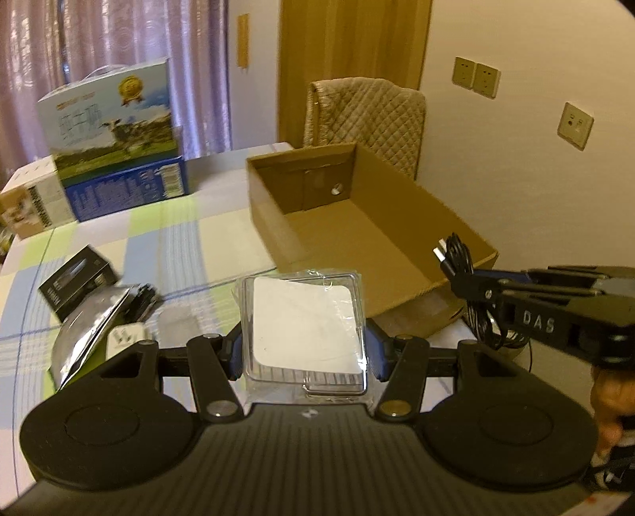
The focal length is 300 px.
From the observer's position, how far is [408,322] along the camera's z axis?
29.5 centimetres

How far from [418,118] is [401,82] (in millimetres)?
135

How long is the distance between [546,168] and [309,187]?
61.1 cm

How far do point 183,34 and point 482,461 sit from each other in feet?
5.35

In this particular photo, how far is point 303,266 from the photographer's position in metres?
0.32

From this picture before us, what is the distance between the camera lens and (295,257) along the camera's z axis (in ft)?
1.12

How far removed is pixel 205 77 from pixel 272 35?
2.523ft

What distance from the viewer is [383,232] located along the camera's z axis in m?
0.54

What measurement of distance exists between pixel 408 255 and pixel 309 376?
406 millimetres

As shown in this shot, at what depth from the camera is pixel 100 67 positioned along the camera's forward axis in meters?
0.97

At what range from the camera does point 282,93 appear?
0.73 meters

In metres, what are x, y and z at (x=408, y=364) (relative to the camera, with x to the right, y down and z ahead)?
(0.030, 0.034, 0.081)

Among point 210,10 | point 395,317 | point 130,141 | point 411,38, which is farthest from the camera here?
point 210,10

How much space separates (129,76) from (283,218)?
406 mm

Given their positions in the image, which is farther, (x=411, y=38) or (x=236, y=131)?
(x=236, y=131)

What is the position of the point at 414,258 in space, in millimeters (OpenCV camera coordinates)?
(176, 11, 472)

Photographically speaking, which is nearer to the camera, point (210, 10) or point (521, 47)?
point (521, 47)

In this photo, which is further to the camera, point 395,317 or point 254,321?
point 395,317

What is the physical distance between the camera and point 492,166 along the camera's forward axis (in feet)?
2.35

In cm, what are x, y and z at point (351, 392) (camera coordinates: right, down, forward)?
(1.8, 6.2, 11.8)

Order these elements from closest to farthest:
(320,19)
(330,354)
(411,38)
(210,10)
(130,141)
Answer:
(330,354), (130,141), (320,19), (411,38), (210,10)

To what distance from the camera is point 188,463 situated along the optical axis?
0.136 ft

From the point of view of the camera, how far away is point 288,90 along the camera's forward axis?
72.6 cm
